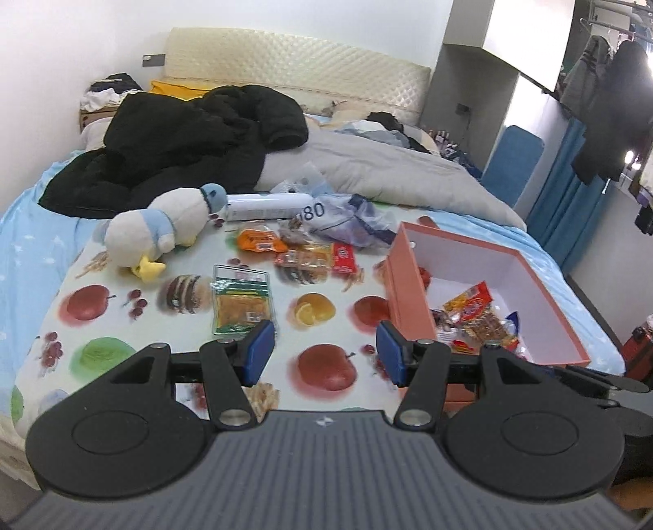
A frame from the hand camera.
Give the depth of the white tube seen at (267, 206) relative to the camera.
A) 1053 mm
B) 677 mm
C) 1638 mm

B

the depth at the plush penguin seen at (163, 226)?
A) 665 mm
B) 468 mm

B

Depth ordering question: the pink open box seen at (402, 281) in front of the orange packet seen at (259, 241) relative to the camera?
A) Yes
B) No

A

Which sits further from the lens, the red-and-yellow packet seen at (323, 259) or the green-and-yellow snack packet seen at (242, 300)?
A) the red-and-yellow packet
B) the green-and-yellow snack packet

A

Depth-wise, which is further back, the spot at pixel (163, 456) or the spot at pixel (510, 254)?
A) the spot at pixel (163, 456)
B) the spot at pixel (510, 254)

B

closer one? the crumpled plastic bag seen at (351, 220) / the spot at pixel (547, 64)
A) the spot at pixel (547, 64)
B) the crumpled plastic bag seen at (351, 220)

B

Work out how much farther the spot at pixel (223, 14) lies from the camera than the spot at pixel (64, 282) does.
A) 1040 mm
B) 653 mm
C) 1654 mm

A

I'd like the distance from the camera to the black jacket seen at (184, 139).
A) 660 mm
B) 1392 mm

A

